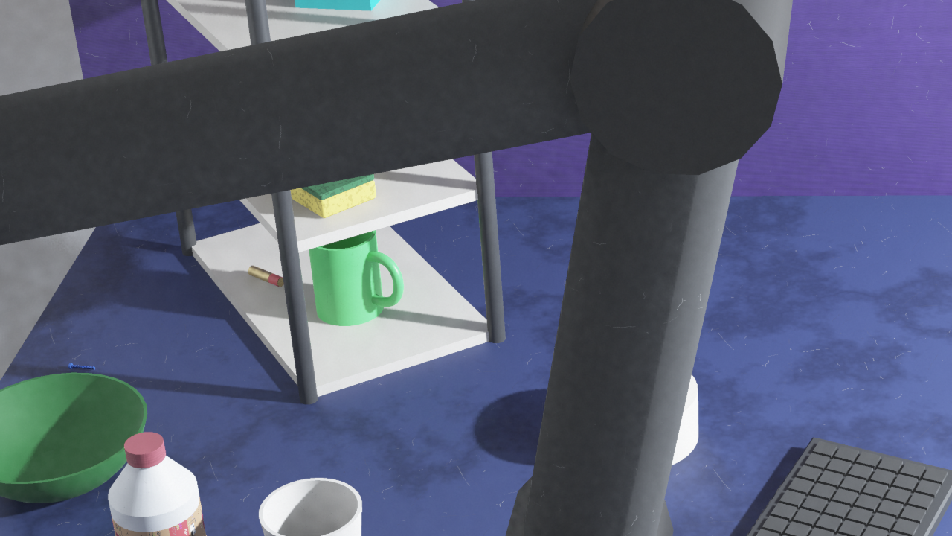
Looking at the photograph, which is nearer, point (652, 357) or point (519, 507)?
point (652, 357)

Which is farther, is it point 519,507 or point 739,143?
point 519,507

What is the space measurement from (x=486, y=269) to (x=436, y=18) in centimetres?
80.5

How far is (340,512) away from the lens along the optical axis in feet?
4.914

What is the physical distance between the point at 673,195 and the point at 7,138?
356 millimetres

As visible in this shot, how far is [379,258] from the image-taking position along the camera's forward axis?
1.826m

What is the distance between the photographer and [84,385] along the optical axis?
1740mm

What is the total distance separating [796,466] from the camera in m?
1.605

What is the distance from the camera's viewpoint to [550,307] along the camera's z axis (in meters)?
1.885

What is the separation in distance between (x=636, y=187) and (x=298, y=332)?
2.484 ft

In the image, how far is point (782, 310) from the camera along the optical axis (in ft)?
6.074

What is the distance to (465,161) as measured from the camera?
2088mm

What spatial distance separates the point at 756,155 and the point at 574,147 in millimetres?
194

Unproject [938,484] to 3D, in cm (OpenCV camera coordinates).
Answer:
(37.8, 17.6, 156.5)

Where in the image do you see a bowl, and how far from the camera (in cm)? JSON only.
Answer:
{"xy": [65, 434], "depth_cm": 173.4}

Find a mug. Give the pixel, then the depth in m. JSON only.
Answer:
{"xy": [352, 280], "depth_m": 1.837}

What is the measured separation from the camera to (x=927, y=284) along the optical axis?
6.146 feet

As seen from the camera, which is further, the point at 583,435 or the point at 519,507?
the point at 519,507

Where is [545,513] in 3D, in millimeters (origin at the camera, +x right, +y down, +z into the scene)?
(42, 147, 1147)
